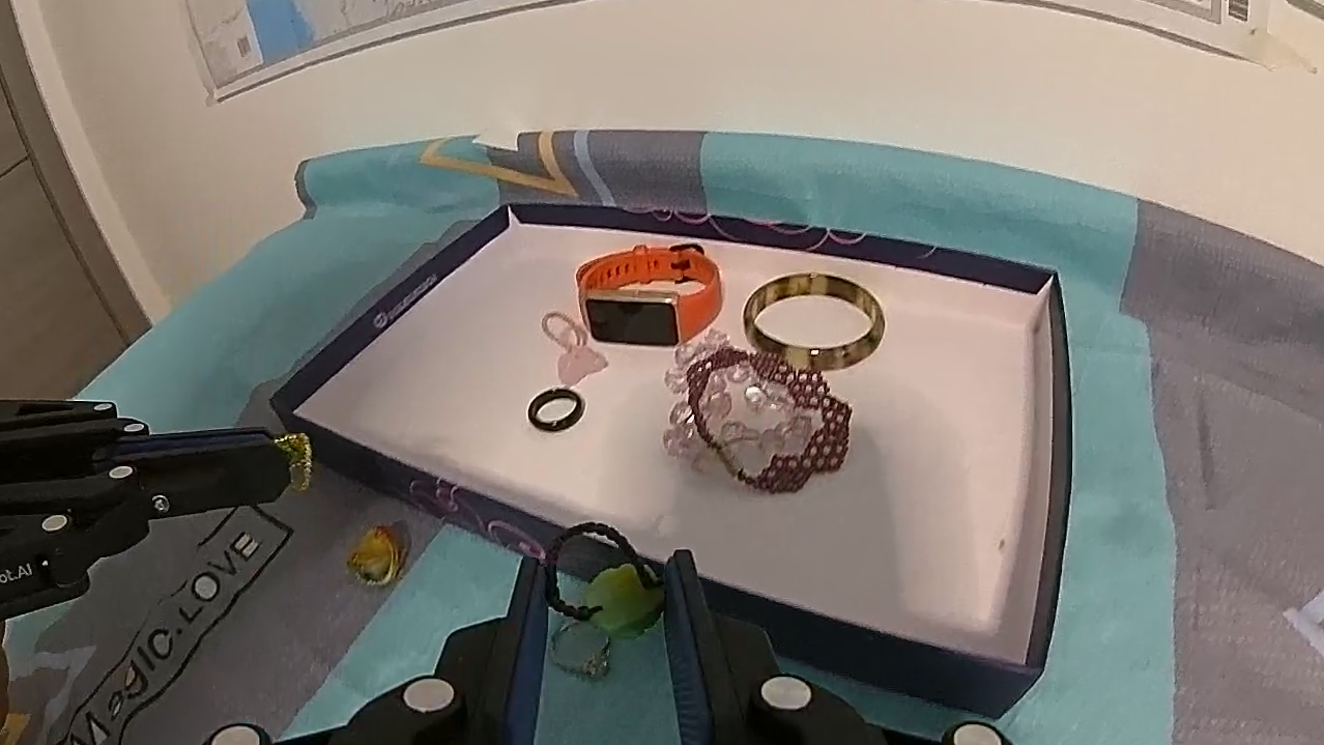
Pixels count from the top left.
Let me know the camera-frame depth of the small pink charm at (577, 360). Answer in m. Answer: ~0.275 metres
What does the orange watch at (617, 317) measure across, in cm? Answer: ~6.3 centimetres
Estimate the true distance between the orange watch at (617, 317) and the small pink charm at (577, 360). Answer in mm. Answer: ~25 millimetres
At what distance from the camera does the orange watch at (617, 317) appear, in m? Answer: ~0.272 metres
